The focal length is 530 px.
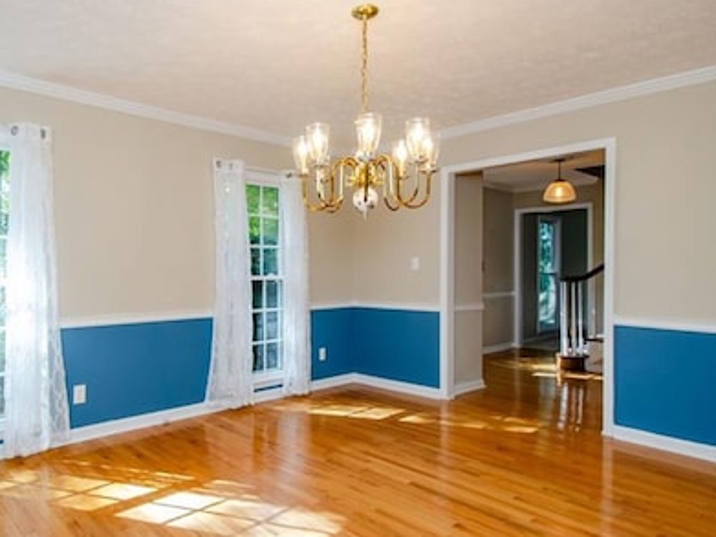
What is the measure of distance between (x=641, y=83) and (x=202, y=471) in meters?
4.05

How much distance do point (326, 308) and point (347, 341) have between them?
0.49 m

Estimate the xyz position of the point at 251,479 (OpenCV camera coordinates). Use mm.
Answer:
(-667, 1292, 3219)

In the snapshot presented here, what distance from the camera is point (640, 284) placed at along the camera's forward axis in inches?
169

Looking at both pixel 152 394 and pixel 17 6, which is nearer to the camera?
pixel 17 6

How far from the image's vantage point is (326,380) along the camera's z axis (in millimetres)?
5701

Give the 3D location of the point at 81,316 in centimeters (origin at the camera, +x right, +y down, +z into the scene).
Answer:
(-206, 36, 369)

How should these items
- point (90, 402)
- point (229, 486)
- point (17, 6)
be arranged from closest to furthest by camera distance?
point (17, 6) → point (229, 486) → point (90, 402)

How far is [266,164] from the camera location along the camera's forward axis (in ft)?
16.6

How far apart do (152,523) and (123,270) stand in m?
2.04

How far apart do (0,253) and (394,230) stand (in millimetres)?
3667

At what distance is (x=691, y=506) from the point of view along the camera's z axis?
10.6 feet

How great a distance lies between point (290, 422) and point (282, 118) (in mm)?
2589

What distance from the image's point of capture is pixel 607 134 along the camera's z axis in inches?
173

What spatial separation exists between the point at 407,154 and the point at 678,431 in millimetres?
2965

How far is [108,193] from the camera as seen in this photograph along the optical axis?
385 cm

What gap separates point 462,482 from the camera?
11.0 feet

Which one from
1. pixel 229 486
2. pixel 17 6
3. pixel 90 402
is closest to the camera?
pixel 17 6

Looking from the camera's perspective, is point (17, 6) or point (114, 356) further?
point (114, 356)

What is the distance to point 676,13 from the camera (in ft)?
9.82

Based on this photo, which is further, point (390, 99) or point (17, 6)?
point (390, 99)

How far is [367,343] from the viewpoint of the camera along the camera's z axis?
5911 millimetres

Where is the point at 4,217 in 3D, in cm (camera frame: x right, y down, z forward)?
(-243, -35, 331)
